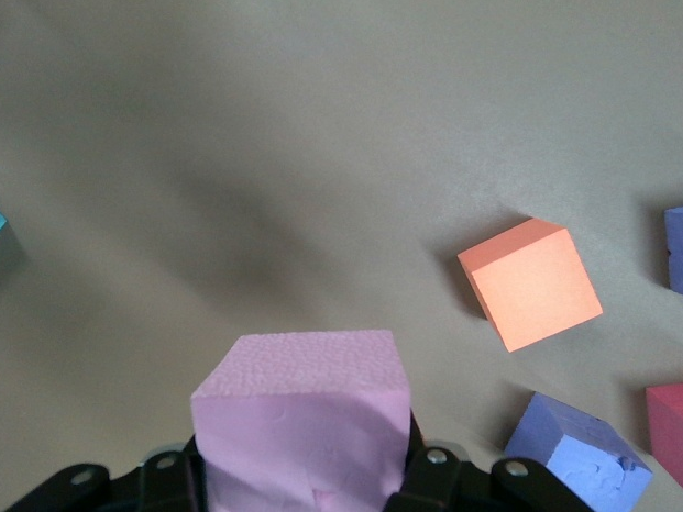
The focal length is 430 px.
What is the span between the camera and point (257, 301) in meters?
0.343

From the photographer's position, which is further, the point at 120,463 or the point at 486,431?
the point at 120,463

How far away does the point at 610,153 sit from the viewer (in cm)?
29.6

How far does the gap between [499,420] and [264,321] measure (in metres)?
0.206

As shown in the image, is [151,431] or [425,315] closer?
[425,315]

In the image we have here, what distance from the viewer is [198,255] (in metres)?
0.341

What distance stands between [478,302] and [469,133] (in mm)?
126

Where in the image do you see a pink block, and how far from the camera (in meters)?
(300, 422), 0.108 meters

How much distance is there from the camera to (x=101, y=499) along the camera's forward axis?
102 millimetres

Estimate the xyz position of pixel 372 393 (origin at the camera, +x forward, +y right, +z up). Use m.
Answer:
(0.108, 0.008, -0.035)

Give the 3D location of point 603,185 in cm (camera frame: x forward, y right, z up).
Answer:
(30.0, 18.6, 5.0)

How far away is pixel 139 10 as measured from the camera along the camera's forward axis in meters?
0.312

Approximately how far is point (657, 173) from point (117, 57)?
15.81 inches

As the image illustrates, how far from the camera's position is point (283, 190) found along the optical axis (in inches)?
12.79

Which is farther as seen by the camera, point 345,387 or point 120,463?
point 120,463

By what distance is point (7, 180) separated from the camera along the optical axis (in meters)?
0.347

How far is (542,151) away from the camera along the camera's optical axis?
0.301 m
